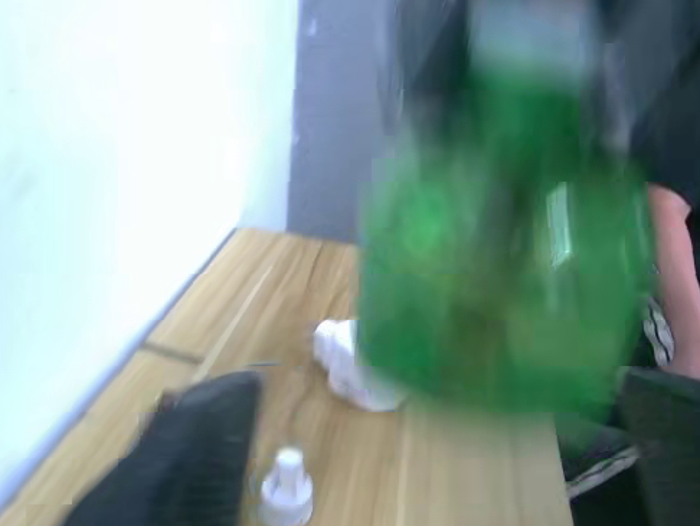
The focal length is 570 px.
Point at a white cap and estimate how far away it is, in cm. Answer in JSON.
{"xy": [283, 487], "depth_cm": 28.5}
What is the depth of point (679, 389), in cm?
8.6
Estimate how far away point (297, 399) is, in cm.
37.2
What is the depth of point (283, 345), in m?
0.418
